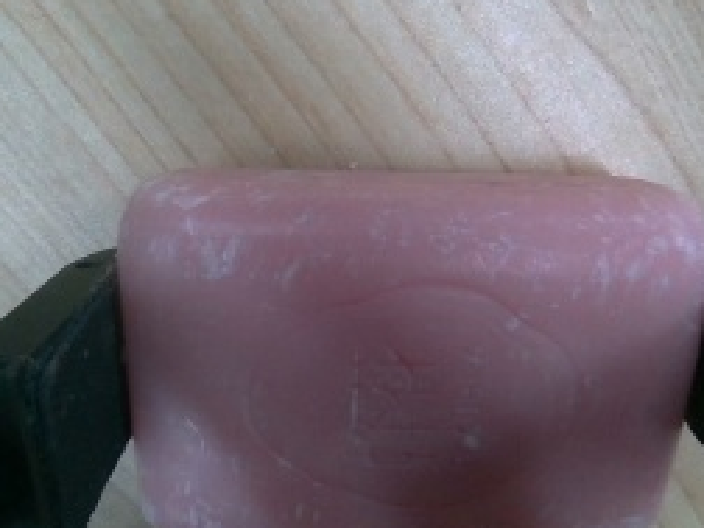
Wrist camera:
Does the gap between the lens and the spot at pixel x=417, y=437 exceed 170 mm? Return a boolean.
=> false
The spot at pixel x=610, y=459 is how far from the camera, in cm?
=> 7.7 cm
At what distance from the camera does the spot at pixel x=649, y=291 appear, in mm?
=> 69 mm
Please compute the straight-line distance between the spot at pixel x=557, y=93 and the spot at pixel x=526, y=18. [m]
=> 0.012 m
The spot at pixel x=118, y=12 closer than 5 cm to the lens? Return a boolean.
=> false
